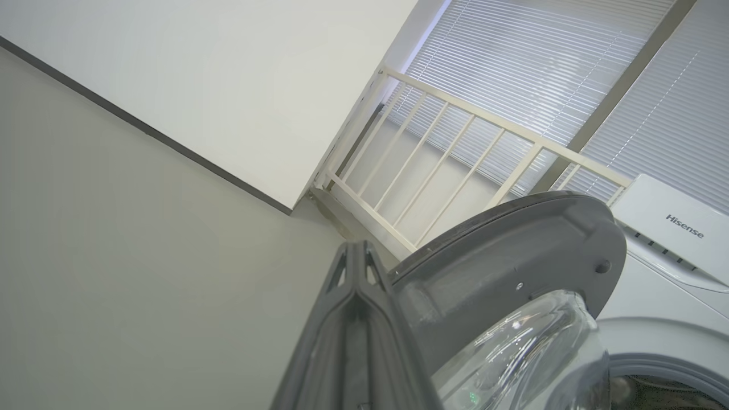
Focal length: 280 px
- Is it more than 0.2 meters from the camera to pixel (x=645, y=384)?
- yes
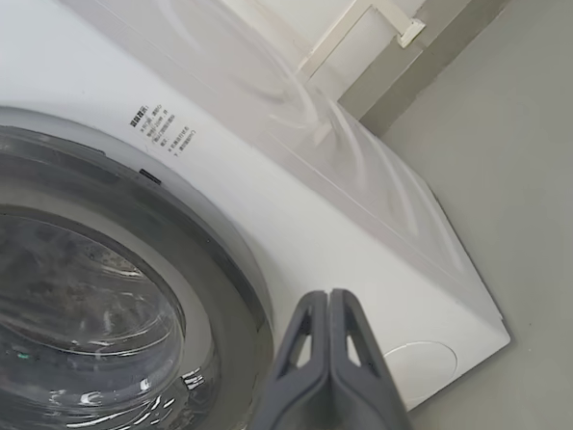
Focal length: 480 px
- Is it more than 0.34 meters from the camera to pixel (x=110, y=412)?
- yes
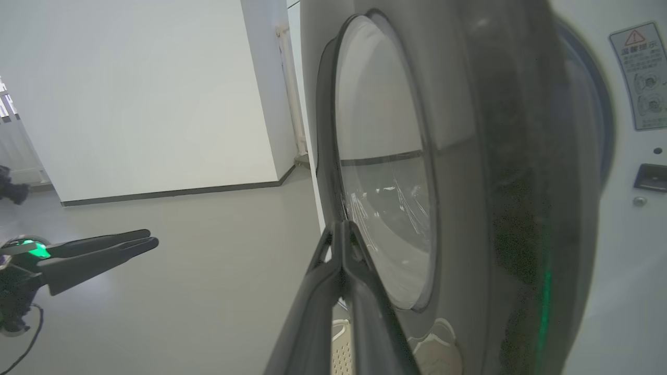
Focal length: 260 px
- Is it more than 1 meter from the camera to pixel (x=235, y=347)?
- no
